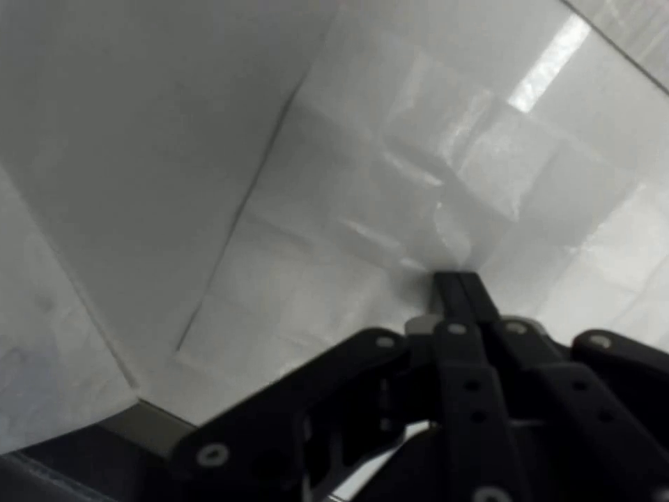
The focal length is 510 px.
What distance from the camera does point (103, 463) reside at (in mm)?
195

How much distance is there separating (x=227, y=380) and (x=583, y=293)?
0.127m

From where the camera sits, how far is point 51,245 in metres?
0.165

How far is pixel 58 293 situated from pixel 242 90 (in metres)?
0.089

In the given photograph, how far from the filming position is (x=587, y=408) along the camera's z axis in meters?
0.088

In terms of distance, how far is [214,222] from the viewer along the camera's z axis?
16.2cm

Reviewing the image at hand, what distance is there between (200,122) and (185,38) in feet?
0.074

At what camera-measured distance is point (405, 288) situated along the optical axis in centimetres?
17.0

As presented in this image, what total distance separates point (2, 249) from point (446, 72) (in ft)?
0.479

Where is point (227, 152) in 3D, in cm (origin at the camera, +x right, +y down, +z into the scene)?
(-3.2, -2.9, 15.5)

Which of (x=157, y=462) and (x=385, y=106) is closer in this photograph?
(x=385, y=106)

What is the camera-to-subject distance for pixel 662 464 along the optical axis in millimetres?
72

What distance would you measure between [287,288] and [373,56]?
0.077 m

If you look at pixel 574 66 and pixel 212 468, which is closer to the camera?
pixel 212 468

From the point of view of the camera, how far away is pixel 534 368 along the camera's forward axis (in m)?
0.101

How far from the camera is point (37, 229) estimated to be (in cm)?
16.3

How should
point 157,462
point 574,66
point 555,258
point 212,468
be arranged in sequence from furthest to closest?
1. point 157,462
2. point 555,258
3. point 574,66
4. point 212,468

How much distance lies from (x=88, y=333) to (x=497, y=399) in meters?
0.140

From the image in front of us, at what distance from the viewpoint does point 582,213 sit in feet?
0.528

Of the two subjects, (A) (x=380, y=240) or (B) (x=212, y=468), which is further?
(A) (x=380, y=240)

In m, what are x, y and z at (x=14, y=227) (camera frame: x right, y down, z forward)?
(-0.098, -0.007, 0.163)

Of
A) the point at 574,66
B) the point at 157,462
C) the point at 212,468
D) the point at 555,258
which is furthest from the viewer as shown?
the point at 157,462

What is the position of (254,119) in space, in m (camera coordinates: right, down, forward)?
(-0.023, -0.039, 0.151)
